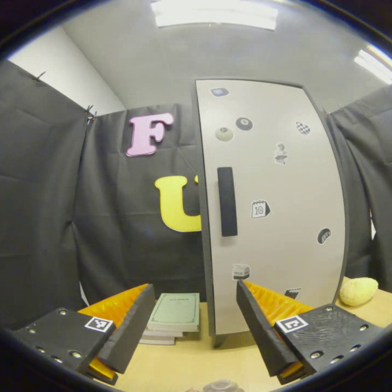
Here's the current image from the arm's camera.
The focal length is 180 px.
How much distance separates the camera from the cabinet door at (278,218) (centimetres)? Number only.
34.3
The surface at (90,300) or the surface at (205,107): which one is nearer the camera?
surface at (205,107)
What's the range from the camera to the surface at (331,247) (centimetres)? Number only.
31.8
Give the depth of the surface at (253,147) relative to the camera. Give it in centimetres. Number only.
37.3
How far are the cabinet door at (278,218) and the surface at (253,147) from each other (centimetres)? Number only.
18.9
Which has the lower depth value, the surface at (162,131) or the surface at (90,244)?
surface at (90,244)
